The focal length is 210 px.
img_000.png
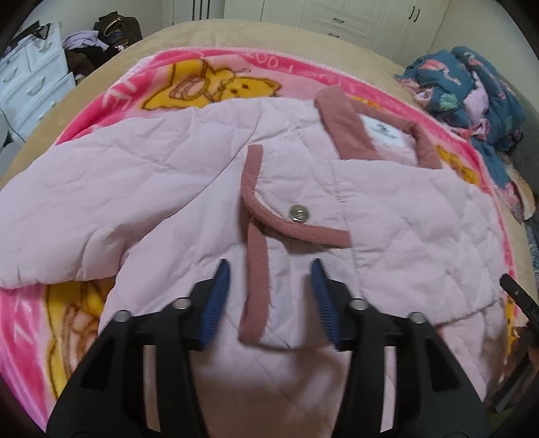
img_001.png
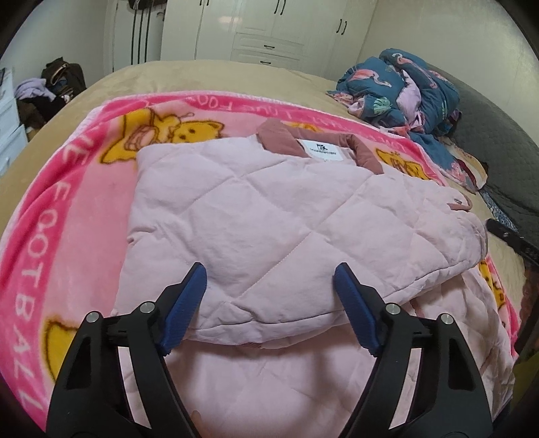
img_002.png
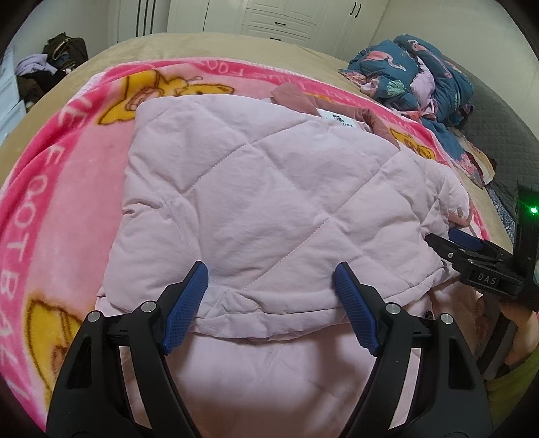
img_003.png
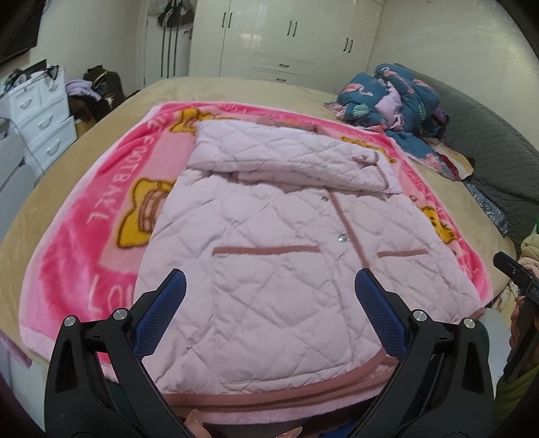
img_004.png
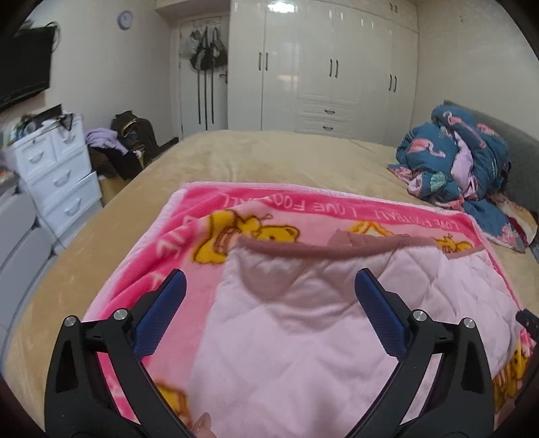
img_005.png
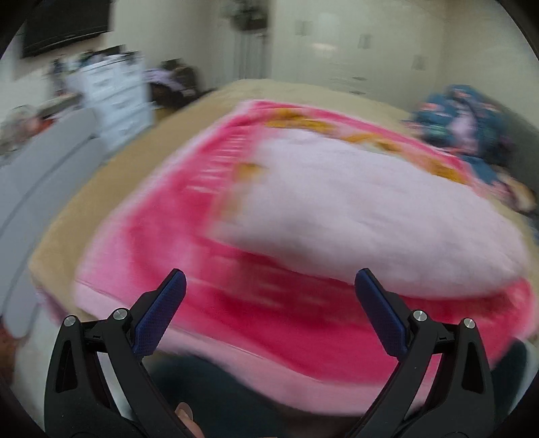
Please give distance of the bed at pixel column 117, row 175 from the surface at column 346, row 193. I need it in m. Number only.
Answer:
0.465
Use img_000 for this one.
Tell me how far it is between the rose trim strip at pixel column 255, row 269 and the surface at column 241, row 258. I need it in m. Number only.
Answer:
0.025
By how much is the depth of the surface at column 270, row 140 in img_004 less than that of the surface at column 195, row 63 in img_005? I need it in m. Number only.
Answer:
0.994
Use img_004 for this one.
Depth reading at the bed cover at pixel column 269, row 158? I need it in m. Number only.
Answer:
0.909
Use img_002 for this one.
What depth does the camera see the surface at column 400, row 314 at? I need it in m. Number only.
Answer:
0.064
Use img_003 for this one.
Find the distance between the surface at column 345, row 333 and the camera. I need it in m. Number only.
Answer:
0.200
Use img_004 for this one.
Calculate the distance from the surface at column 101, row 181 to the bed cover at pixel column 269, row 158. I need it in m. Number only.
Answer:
1.148
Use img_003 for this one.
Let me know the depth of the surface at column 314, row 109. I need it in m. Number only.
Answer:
1.029
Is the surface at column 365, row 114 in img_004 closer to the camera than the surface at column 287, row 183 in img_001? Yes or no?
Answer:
No
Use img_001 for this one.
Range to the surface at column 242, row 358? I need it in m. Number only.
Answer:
0.119
